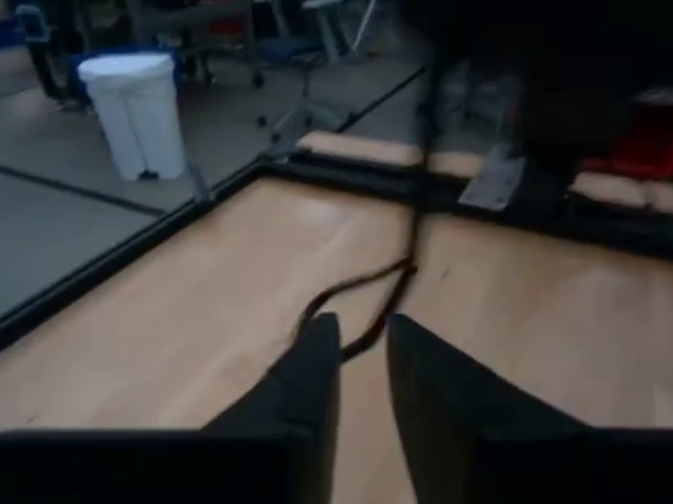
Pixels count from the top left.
Along the camera's viewing axis, point 304,108 is 3.11 metres out.
Going straight from point 282,258 to point 164,72 covers 2.14 metres.
Point 282,258 has a depth from the camera of 0.48 metres.
Looking through the camera, point 351,112 is about 3.20 metres away.
The distance between the camera and point 164,72 comes out to 2.24 metres.
Relative to the camera, point 262,94 sits at a depth of 3.81 metres.
From the viewpoint of this photo, point 481,402 is 0.06 metres away.
